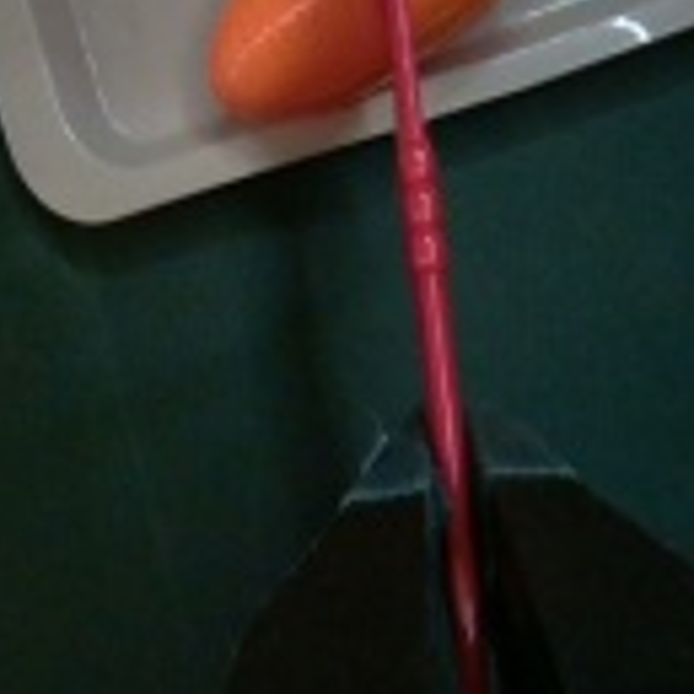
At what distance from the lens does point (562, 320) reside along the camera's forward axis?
188 millimetres

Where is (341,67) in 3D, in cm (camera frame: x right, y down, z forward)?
(-0.1, -4.0, 16.4)

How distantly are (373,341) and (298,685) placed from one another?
113 mm

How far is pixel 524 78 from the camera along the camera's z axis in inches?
6.94

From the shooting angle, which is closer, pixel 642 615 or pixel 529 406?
pixel 642 615

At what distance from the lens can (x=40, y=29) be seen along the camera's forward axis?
7.00 inches

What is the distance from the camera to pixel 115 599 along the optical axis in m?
0.184

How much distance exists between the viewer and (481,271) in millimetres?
189

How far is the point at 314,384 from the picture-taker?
18.7cm

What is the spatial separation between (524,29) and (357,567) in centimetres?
11.7

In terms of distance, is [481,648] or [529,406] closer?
[481,648]

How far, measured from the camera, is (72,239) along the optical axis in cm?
18.7

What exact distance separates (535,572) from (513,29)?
0.380ft

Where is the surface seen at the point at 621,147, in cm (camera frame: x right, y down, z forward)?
(6.3, -3.4, 19.0)

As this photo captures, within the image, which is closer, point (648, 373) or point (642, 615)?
point (642, 615)

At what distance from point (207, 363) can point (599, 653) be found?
12.2 centimetres

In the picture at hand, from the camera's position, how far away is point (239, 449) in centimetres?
18.6
